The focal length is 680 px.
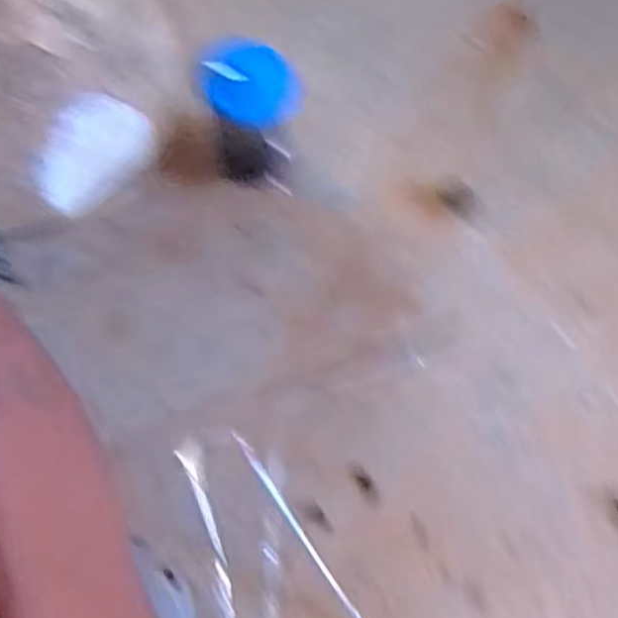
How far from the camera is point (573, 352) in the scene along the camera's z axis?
63.2 centimetres

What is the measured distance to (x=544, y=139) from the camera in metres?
0.685

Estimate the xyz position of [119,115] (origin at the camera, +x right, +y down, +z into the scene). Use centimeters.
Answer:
(-12.7, -13.1, 47.0)

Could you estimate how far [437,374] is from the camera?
0.625m

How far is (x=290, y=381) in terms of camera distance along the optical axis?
0.624 m

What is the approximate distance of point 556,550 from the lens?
574mm

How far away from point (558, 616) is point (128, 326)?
0.446 m

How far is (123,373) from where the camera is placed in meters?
0.613

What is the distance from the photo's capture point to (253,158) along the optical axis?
2.027ft

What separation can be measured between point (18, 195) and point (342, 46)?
0.402 metres

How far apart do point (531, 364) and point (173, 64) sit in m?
0.403

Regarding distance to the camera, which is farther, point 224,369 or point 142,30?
point 224,369

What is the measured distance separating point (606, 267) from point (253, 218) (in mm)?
341

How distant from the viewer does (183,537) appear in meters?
0.575

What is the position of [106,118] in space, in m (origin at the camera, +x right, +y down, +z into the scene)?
(-0.134, -0.127, 0.463)

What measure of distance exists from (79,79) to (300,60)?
33.7cm

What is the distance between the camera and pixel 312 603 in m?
0.551

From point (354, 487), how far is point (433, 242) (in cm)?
24.4

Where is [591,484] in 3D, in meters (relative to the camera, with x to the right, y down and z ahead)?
(0.251, 0.156, 0.595)
